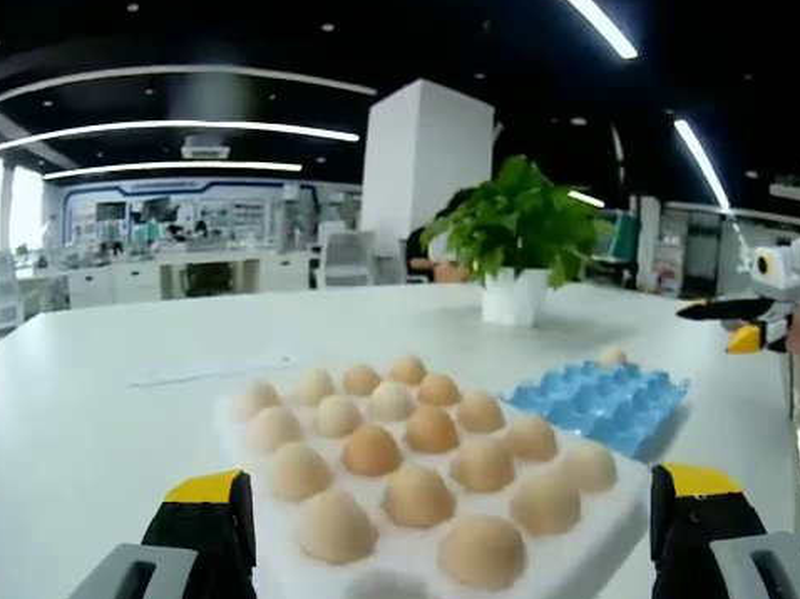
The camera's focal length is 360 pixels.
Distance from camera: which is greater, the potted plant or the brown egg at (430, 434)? The potted plant
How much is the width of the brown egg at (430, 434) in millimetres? 35 mm
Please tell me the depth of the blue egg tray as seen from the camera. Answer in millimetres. 307 mm
